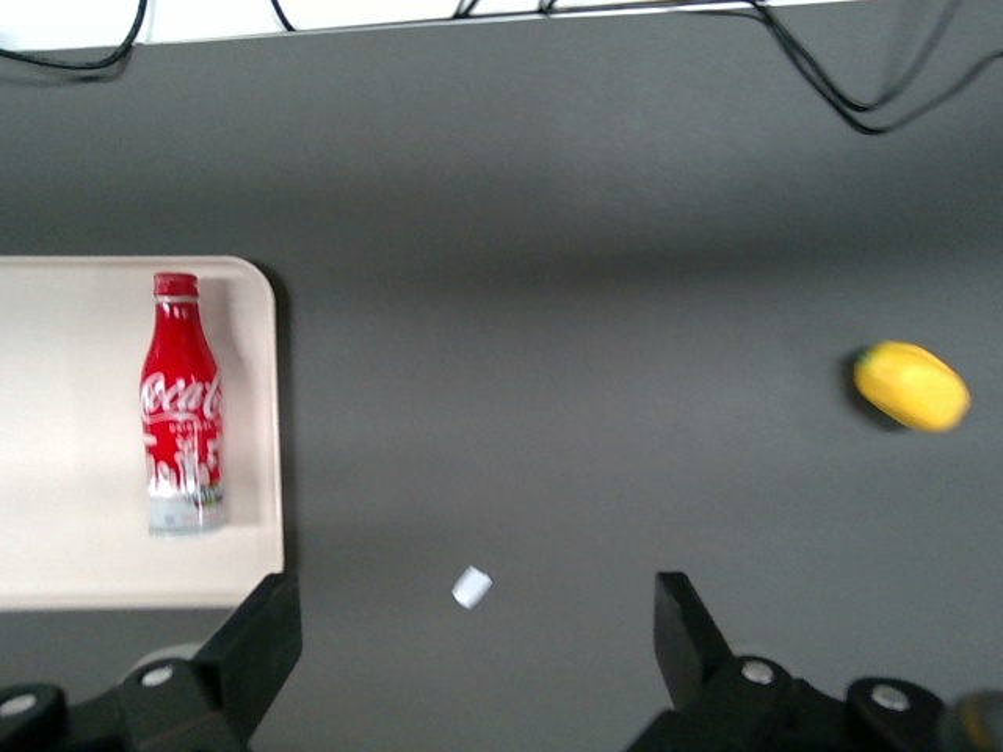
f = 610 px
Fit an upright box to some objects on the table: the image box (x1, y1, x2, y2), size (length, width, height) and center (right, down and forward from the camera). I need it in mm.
- yellow fruit: [854, 342, 970, 432]; [80, 51, 47]; [304, 8, 454] mm

